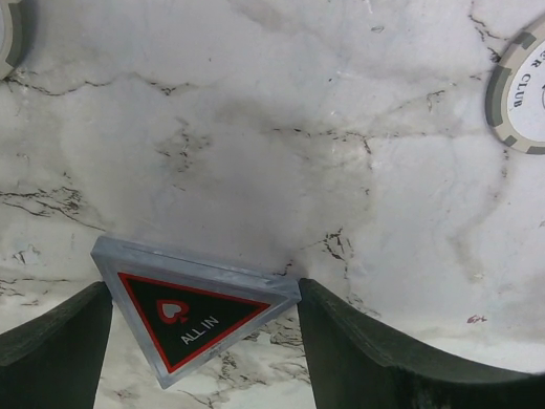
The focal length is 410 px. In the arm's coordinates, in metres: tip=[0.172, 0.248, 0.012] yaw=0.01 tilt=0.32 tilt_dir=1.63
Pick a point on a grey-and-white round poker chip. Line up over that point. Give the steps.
Grey-and-white round poker chip: pixel (519, 94)
Going straight down, the gripper lands at: (204, 290)
Error right in the picture ~ 0.088 m
Error up in the picture ~ 0.069 m
Picture right, in the arm's axes = (cos(yaw), sin(yaw)) = (cos(0.01), sin(0.01)) = (1.000, 0.010)
Picture up, in the arm's axes = (-sin(yaw), cos(yaw)) = (-0.010, 1.000)
Move = error right * picture right + error up * picture up = 0.088 * (1.000, 0.010) + 0.069 * (-0.010, 1.000) = (0.087, 0.070) m
New position = tip + move = (0.172, 0.248) + (0.087, 0.070) = (0.259, 0.318) m
Distance to move = sqrt(0.087**2 + 0.070**2) = 0.112 m
Lined up before the move (within 0.02 m)? 0.112 >= 0.02, so no
